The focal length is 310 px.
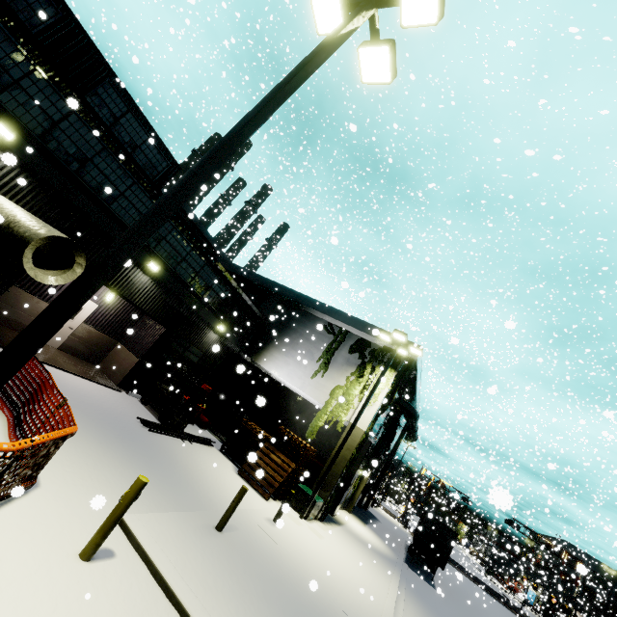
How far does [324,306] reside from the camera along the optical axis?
2109 cm

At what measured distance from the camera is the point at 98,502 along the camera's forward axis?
3877mm

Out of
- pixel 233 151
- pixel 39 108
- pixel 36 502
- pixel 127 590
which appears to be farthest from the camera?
pixel 39 108

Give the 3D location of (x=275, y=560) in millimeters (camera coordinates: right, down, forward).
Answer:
(-926, 7016, 8586)

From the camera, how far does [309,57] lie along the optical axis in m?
4.70

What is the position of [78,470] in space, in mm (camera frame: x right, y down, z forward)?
(-5075, 3585, 6809)

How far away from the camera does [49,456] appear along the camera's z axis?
530 centimetres

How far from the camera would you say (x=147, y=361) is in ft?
50.6

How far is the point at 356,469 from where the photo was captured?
19516 millimetres

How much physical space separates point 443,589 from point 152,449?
949 inches

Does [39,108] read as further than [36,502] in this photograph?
Yes

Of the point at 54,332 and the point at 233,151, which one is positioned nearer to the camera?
the point at 54,332

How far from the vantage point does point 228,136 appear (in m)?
4.11

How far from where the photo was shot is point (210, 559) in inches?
263

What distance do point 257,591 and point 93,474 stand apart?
4491mm

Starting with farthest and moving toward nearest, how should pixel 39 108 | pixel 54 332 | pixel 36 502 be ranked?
pixel 39 108 > pixel 36 502 > pixel 54 332

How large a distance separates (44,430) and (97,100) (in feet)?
43.4

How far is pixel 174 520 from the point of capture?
23.5 ft

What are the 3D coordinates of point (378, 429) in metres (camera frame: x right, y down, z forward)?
(5.28, 9.14, 23.31)

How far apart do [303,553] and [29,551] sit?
28.0 feet

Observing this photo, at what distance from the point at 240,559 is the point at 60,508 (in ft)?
13.9

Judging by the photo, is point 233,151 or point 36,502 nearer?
point 233,151

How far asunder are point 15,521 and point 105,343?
1231cm
